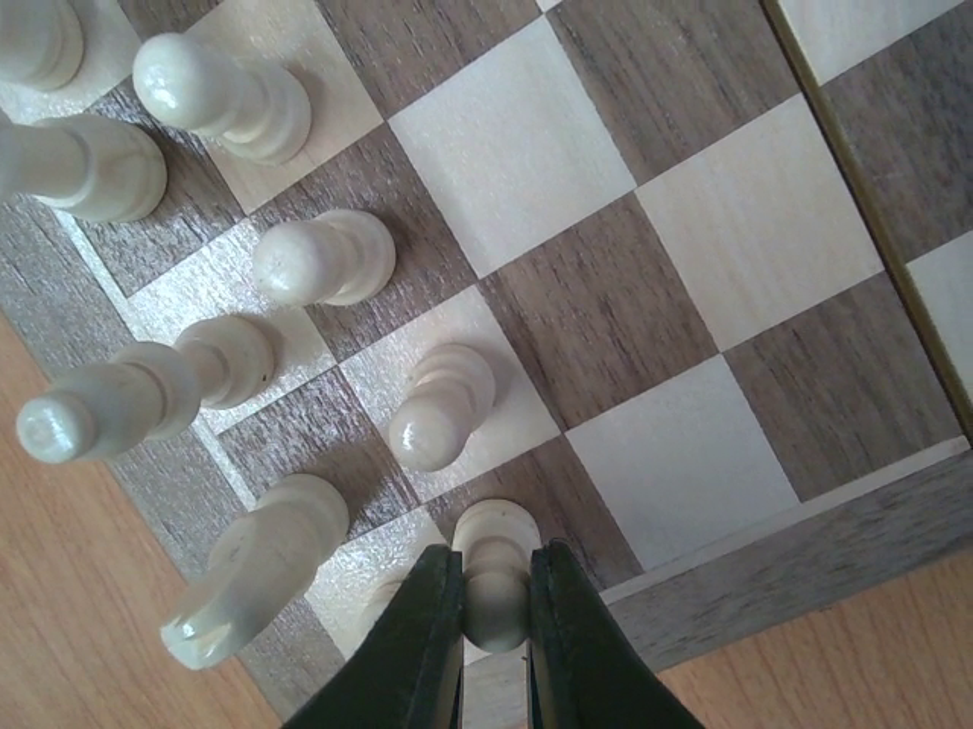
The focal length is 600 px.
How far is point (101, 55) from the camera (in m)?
0.102
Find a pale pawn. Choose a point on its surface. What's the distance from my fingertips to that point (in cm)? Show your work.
Where the fingertips would meet: at (493, 574), depth ≈ 9.5 cm
Pale pawn: at (248, 105), depth ≈ 8.5 cm
Ahead = object depth − fingertip depth = 8.5 − 9.5 = -1.0 cm
Right of the fingertips ≈ -3.5 cm
Down from the fingertips ≈ -7.1 cm
Total distance = √(ahead² + right² + down²) = √((-1.0)² + (-3.5)² + (-7.1)²) = 8.0 cm
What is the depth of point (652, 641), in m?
0.112
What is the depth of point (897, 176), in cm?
9.0
